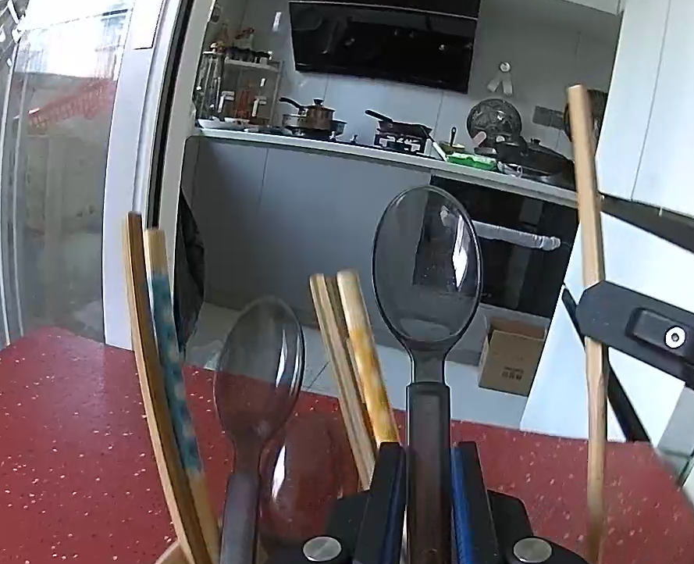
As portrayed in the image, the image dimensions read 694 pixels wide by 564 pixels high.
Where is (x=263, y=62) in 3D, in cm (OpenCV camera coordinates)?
(-46.3, -112.4, 228.6)

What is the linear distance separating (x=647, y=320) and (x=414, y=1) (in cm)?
215.1

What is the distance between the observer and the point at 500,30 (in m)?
2.001

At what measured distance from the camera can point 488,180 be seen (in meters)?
1.716

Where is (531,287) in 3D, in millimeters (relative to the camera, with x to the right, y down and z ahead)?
(717, 16, 1790)

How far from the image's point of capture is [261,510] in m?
0.137

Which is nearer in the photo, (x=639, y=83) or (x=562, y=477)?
(x=562, y=477)

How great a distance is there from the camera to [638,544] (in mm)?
292

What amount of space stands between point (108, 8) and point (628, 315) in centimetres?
60.4

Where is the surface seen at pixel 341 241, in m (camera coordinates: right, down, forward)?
(-0.024, -0.162, 1.945)

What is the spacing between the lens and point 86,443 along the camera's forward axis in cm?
35.2

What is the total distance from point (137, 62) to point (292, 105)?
170.8cm

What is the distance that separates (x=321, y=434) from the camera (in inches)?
5.86

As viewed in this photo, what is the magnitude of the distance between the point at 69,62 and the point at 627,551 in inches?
31.13

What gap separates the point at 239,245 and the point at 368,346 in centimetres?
199.2

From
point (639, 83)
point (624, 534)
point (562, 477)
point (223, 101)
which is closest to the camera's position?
point (624, 534)

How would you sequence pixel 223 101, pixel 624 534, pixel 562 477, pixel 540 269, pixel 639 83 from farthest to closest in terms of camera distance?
pixel 223 101, pixel 540 269, pixel 639 83, pixel 562 477, pixel 624 534

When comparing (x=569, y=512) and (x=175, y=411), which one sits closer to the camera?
(x=175, y=411)

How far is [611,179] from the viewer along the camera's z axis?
0.984 meters

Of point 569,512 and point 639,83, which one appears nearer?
point 569,512

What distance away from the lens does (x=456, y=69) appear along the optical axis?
2092 millimetres

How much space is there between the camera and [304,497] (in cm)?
14.1

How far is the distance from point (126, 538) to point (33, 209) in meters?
0.559
